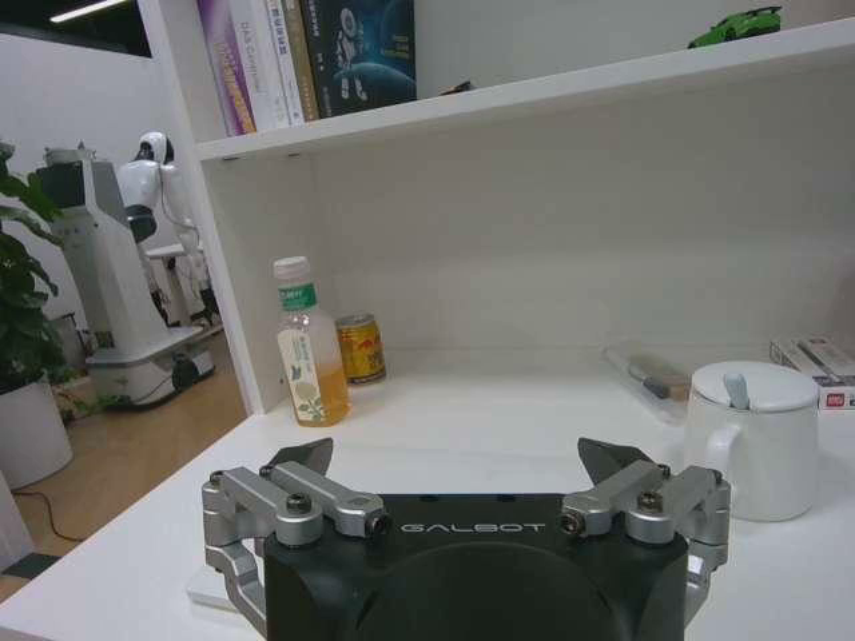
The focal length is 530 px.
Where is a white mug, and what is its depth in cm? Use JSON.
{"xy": [748, 442], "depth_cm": 36.9}
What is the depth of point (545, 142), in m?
0.688
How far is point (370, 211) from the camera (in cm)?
80.5
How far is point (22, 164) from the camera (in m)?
3.621
